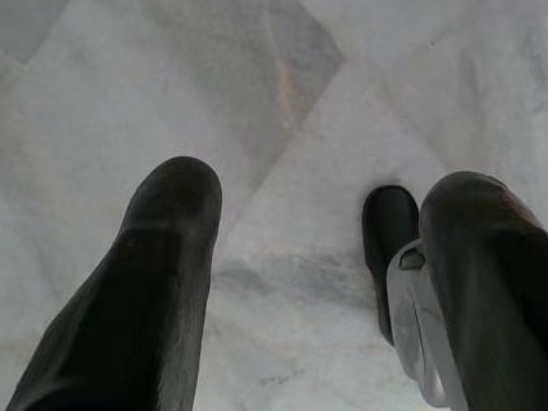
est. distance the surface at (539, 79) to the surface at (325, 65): 26.0 cm.
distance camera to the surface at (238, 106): 64.6 cm.
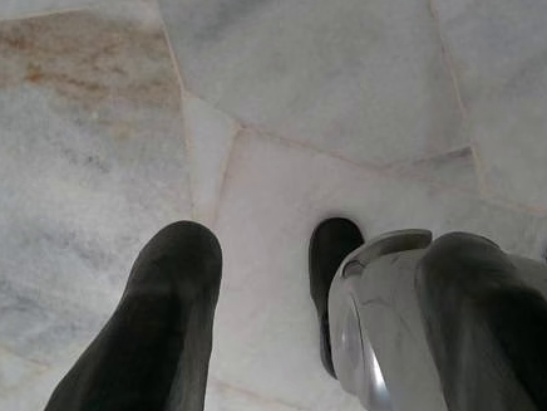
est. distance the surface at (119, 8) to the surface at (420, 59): 36.4 cm.
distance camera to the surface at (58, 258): 63.7 cm.
